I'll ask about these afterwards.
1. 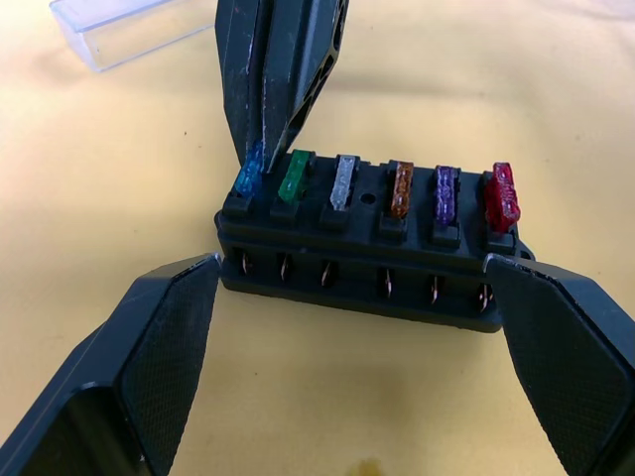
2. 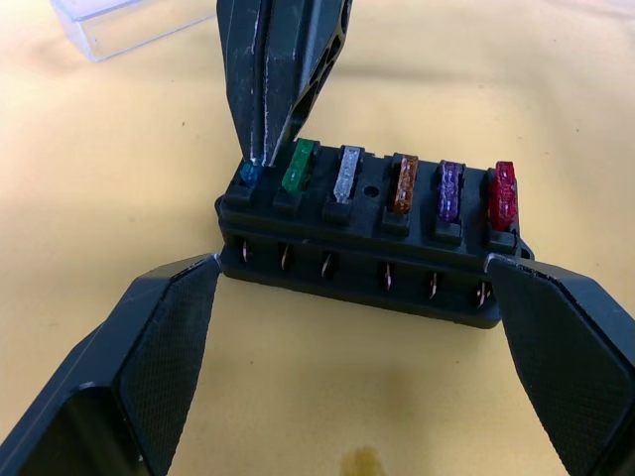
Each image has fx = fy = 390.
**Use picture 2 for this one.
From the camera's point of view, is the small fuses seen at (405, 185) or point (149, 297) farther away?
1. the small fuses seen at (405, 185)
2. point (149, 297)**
1

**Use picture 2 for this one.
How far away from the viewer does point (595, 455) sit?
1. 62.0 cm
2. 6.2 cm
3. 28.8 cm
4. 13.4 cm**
2

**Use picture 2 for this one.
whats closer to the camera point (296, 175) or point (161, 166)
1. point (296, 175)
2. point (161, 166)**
1

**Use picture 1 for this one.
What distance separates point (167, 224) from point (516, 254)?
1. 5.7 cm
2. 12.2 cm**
2

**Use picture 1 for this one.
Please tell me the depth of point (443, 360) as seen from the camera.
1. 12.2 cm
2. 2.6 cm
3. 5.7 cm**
1

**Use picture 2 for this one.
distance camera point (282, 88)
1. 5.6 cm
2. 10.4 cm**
2

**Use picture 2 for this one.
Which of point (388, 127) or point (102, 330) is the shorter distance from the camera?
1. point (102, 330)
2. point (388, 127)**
1

